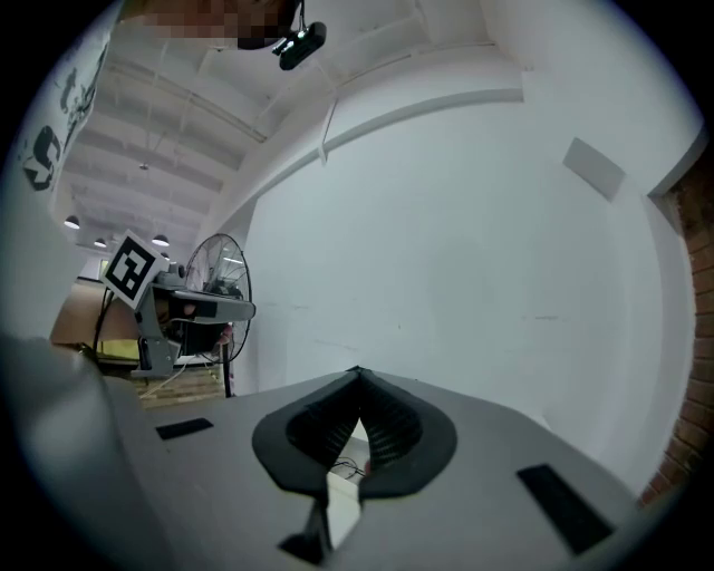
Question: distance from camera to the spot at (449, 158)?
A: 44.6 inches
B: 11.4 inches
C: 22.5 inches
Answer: C: 22.5 inches

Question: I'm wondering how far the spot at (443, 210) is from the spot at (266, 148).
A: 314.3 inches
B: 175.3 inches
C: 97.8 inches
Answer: C: 97.8 inches

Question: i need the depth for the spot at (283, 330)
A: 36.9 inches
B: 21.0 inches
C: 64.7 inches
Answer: A: 36.9 inches

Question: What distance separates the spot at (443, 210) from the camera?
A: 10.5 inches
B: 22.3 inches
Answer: B: 22.3 inches

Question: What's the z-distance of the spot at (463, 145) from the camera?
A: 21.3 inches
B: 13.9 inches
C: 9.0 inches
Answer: A: 21.3 inches

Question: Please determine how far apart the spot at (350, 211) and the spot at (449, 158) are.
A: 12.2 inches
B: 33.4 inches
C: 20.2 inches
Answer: C: 20.2 inches

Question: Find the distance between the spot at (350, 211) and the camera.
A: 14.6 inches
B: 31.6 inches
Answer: B: 31.6 inches

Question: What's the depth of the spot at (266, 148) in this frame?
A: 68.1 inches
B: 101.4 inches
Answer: A: 68.1 inches

